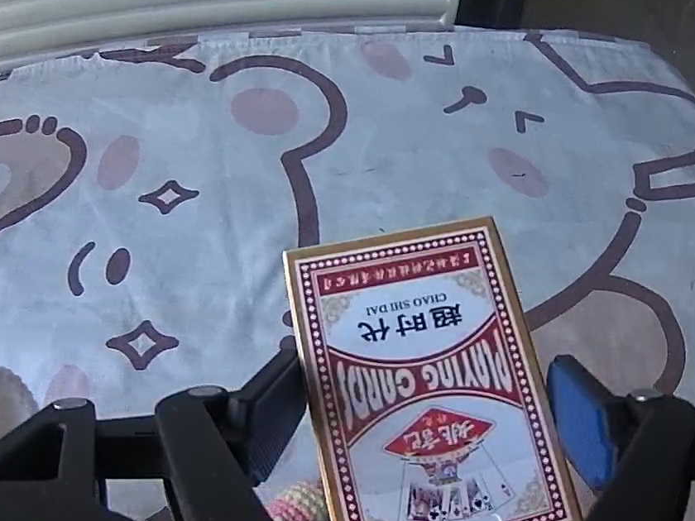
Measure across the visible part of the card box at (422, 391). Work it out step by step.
Actual span ≈ 5.3 cm
Edges: (311, 412), (537, 370)
Span in pixels = √((537 − 311)² + (412 − 370)²) = 230 px
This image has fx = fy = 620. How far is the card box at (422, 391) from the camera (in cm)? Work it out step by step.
Distance from the camera = focal length × actual span ÷ span in pixels = 620 × 5.3 ÷ 230 = 14.3 cm
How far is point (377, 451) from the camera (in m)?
0.131
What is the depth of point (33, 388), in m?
0.252
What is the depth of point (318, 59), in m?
0.430
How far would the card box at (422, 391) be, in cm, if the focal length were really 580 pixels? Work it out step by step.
Distance from the camera = focal length × actual span ÷ span in pixels = 580 × 5.3 ÷ 230 = 13.4 cm
